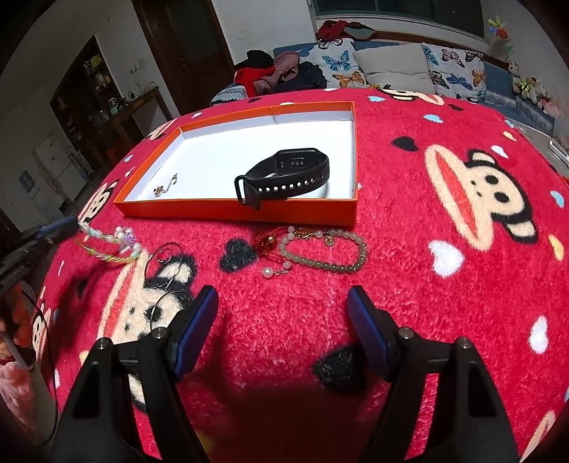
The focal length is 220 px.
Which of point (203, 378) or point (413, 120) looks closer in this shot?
point (203, 378)

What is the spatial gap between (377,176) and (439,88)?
1.658 m

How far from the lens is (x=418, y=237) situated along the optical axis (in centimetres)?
14.6

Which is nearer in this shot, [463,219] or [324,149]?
[463,219]

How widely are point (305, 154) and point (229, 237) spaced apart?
102 millimetres

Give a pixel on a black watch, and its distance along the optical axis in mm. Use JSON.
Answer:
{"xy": [284, 176], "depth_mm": 144}

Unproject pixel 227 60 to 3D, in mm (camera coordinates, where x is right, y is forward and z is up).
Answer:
(-552, 1558, 1639)

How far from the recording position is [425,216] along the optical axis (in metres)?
0.155

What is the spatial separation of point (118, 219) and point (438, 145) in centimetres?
44.9

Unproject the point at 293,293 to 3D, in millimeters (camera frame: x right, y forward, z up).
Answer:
(6, 143, -41)

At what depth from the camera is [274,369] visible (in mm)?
111

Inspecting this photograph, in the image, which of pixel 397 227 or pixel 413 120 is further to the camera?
pixel 413 120

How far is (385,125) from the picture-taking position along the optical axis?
24.6 centimetres

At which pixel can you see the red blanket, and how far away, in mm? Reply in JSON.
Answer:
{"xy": [409, 249], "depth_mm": 142}

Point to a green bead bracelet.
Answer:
[325, 251]

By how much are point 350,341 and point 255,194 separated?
110 mm

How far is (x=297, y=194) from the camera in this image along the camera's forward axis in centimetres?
15.0

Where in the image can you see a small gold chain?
(165, 187)

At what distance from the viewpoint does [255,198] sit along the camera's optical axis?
0.140 meters

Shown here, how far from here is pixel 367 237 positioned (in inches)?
6.17

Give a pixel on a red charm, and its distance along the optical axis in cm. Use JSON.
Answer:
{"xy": [265, 242], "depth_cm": 16.9}

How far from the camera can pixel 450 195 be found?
0.160m
